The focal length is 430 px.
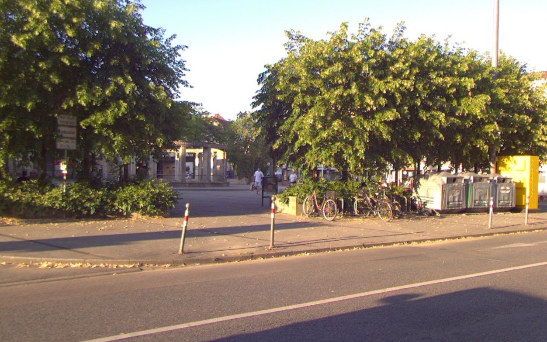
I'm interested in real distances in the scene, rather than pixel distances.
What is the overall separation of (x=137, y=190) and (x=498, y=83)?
17.0 meters

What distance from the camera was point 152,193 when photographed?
13664 millimetres

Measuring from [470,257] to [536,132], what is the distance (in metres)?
14.8

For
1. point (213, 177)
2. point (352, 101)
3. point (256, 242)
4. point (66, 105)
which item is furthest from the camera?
point (213, 177)

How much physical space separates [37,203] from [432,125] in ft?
47.1

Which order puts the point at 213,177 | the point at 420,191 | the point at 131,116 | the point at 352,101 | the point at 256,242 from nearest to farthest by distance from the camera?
the point at 256,242, the point at 131,116, the point at 352,101, the point at 420,191, the point at 213,177

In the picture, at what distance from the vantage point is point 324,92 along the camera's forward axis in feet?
49.3

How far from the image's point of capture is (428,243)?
10222mm

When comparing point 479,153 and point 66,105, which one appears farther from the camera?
point 479,153

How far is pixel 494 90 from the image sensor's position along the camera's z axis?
19.1 meters

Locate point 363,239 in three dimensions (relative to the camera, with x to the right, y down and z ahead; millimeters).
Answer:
(2149, 1579, 10383)

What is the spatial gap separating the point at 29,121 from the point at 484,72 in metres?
17.9

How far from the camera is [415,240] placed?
1089 centimetres

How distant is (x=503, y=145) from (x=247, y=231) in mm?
15111

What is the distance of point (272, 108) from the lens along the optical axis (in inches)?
651

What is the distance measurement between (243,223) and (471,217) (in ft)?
27.5

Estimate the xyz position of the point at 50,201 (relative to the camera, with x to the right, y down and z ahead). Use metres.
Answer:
(-6.76, 0.90, 12.86)

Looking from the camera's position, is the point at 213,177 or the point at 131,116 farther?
the point at 213,177

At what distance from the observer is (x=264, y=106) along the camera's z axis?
16311 millimetres

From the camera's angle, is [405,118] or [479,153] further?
[479,153]

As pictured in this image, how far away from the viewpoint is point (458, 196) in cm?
1715

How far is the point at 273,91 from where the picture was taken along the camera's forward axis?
16.1m

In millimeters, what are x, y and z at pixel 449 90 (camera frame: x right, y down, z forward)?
(7360, -3258, 18223)
